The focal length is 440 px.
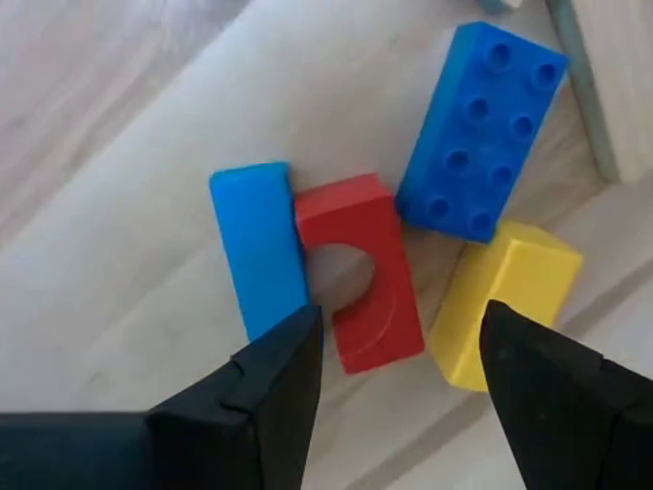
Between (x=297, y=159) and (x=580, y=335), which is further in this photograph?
(x=580, y=335)

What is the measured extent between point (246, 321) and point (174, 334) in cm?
4.2

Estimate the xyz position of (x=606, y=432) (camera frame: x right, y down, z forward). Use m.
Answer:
(0.039, 0.026, 0.057)

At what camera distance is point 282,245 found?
0.450ft

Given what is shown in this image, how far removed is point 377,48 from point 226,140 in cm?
5.7

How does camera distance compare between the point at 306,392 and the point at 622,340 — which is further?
the point at 622,340

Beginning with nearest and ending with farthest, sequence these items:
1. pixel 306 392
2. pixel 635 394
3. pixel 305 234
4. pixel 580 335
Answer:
pixel 635 394
pixel 306 392
pixel 305 234
pixel 580 335

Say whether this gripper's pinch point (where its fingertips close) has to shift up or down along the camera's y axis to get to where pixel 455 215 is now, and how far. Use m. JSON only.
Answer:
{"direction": "up", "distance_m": 0.030}

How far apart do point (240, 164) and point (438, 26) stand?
0.078m

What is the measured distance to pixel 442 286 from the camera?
0.575 ft

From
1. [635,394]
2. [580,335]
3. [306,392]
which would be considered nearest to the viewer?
[635,394]

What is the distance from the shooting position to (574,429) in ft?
0.212

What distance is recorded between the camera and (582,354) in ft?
0.239

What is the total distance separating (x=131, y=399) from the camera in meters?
0.182

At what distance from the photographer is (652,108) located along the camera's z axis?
139 mm

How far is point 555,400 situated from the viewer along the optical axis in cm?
6.9

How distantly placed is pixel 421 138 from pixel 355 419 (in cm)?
12.9

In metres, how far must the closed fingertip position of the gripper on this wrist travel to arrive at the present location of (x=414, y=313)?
0.038

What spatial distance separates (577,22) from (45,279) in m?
0.195

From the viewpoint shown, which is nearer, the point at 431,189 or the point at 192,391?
the point at 192,391

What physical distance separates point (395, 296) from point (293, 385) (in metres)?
0.071

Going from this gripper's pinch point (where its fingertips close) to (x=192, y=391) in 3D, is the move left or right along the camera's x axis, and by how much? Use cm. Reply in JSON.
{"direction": "left", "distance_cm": 3.8}

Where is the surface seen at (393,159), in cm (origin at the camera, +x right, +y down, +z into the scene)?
(2.4, -3.0, 15.4)

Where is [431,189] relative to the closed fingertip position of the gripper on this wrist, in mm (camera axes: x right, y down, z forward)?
(15, -37, 28)

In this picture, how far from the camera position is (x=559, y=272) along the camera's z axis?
0.144 m

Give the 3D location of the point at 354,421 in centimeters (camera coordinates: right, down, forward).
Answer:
(1.3, 8.1, 20.0)

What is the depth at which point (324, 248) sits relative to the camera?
0.164 m
